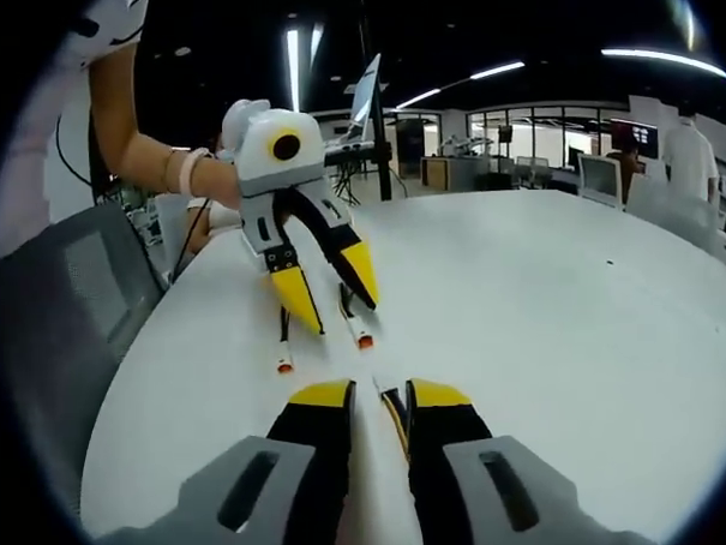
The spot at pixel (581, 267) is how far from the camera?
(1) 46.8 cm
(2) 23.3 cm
2
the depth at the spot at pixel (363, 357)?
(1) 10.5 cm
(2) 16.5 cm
2
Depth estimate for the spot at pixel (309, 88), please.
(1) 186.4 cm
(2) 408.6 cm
2
